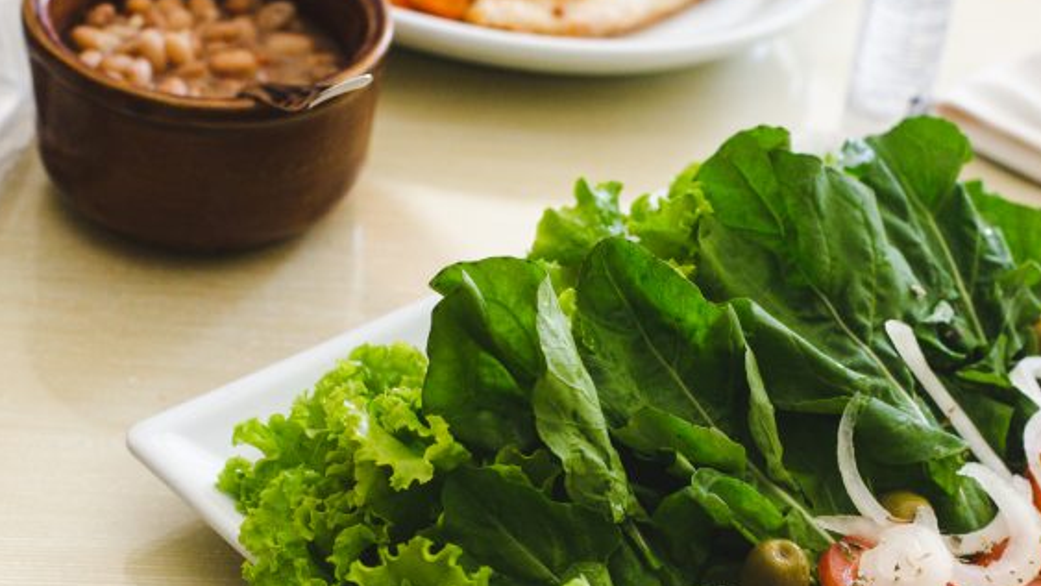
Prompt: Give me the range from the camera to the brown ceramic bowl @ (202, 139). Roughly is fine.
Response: roughly 87 cm

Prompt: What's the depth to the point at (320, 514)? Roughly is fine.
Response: roughly 76 cm

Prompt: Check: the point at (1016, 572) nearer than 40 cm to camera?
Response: no

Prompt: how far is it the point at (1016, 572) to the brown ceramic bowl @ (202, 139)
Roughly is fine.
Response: roughly 29 cm

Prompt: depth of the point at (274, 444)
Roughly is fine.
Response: roughly 78 cm

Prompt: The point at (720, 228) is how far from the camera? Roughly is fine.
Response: roughly 83 cm

